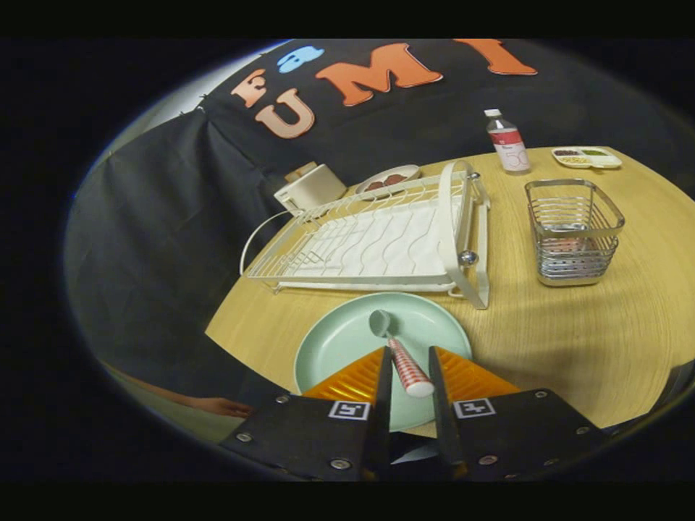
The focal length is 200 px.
What depth does the camera see the small bottle at (507, 142) at?
Answer: 0.269m.
Can you measure the white dish rack at (378, 242) to the pale green plate at (346, 340)?
Answer: 0.197m.
How far away does the toaster at (310, 187) sit from the point where this was shot?
Answer: 0.604m.
how far away is the pale green plate at (346, 340) from the camera in this shot
Answer: 0.246m.
What is the depth value of the white dish rack at (378, 242)?
Answer: 0.376m.
distance the point at (430, 199) and the small bottle at (507, 142)
Answer: 0.224m.
Check whether the distance from the camera to the point at (240, 179) is below 0.4m.
Answer: No.
